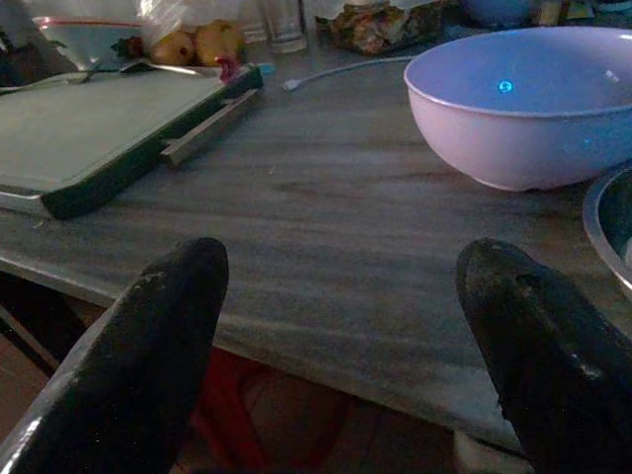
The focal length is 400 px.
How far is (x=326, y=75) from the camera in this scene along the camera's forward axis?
1.450 feet

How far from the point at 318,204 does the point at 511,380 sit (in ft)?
0.578

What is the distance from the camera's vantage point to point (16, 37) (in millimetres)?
878

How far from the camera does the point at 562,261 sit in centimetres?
17.5

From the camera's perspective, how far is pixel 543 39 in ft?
0.819

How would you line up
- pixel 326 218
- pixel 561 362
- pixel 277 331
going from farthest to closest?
1. pixel 326 218
2. pixel 277 331
3. pixel 561 362

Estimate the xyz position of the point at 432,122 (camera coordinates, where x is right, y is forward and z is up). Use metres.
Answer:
(0.055, 0.194, 0.056)

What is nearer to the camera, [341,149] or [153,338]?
[153,338]

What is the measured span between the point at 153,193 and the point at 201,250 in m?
0.221

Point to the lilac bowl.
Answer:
[523,110]

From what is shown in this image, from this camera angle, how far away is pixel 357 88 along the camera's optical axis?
39.4cm

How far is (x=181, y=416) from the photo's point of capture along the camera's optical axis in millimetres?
71

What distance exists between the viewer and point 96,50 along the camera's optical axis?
1.702 feet

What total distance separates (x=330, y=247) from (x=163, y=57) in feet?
1.421

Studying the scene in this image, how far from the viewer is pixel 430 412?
0.465ft

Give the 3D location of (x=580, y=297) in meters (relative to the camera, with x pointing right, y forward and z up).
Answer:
(0.045, 0.068, -0.010)

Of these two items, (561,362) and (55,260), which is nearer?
(561,362)
